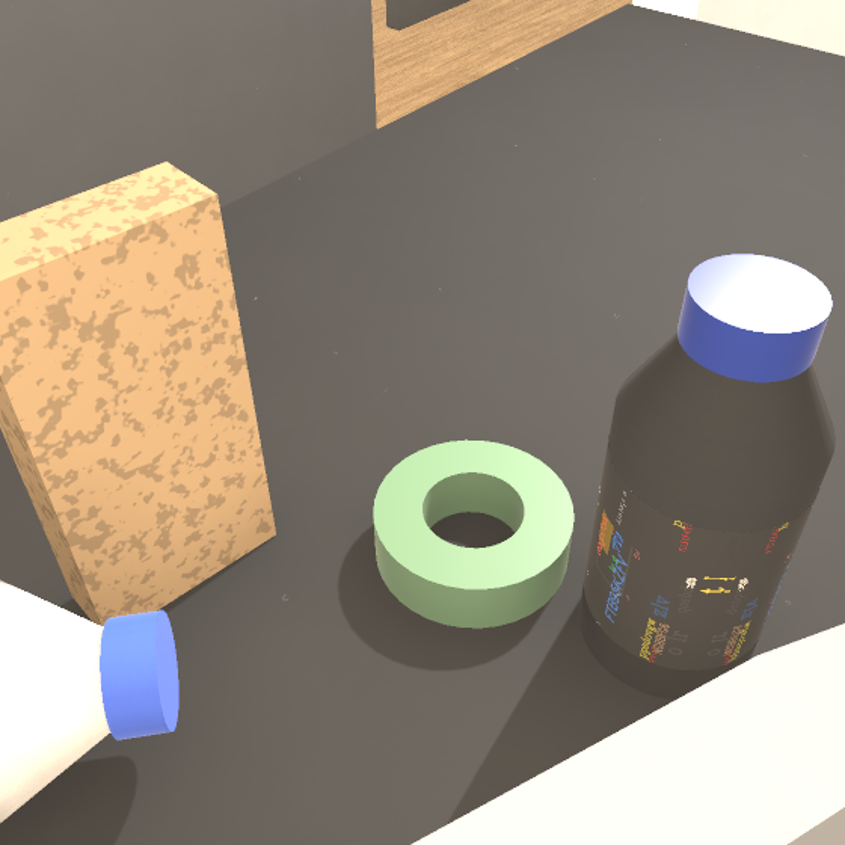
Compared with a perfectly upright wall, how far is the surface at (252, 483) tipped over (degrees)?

0°.

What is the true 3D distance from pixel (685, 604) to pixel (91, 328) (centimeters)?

16.0 centimeters.

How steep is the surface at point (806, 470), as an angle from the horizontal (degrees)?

62°.

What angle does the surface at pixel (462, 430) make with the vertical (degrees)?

90°.

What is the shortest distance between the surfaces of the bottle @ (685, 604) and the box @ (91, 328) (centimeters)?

10.1 centimeters.

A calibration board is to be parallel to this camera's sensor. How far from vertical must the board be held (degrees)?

42°.

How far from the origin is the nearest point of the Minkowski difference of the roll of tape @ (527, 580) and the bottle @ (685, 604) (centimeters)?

0.7 centimeters.

